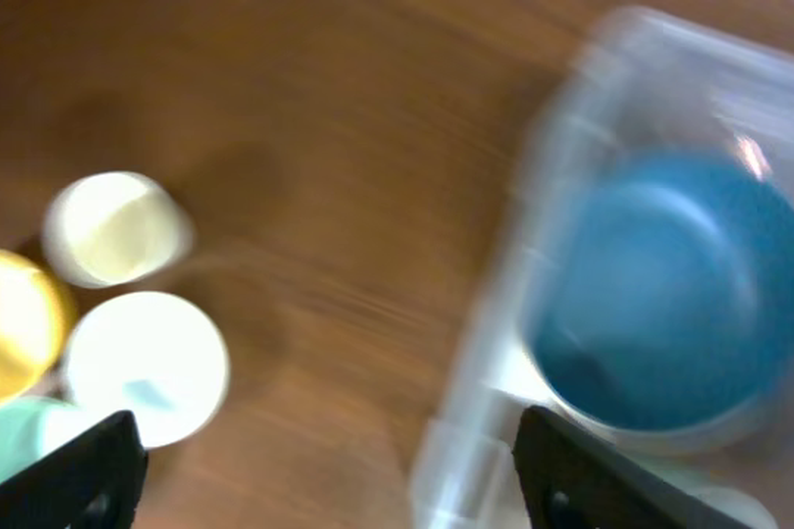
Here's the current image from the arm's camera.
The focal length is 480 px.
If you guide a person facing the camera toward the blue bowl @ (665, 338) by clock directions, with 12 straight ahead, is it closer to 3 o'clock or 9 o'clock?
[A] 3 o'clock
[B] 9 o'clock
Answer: [B] 9 o'clock
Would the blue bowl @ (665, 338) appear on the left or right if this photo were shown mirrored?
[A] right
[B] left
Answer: [B] left
